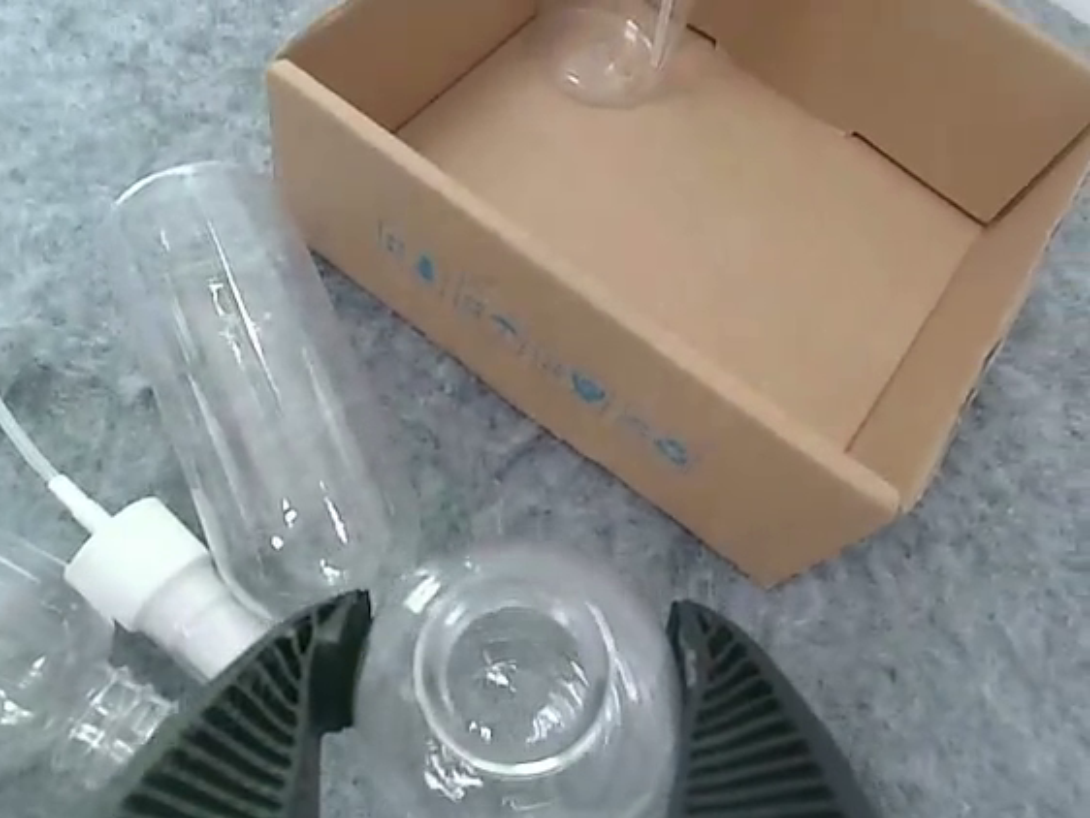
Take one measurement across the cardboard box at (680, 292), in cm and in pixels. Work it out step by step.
Physical size ≈ 15.4 cm
Opposite edges: (369, 292), (1025, 292)
Size in the image = 1025 - 369 = 656 px
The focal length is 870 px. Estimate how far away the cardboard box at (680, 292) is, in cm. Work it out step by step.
Depth = focal length × physical size / size in the image = 870 × 15.4 / 656 = 20.4 cm
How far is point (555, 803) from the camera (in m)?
0.113
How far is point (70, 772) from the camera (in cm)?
17.2
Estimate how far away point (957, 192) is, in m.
0.268
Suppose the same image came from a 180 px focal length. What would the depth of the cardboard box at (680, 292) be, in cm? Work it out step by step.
Depth = focal length × physical size / size in the image = 180 × 15.4 / 656 = 4.2 cm
